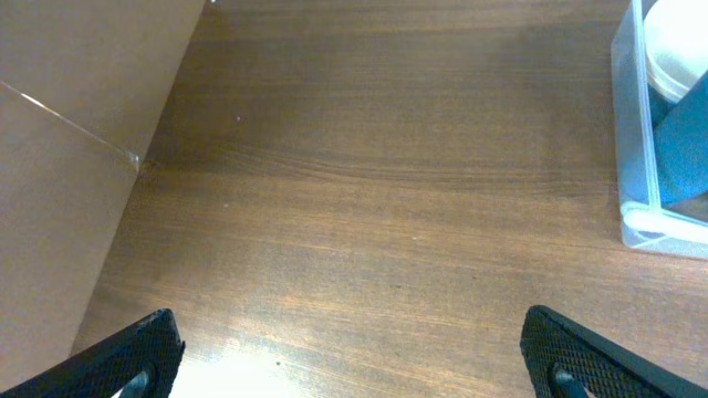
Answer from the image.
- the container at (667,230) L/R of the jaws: right
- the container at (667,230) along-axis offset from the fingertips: 20.1 cm
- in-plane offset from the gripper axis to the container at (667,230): right 27.8 cm / down 9.1 cm
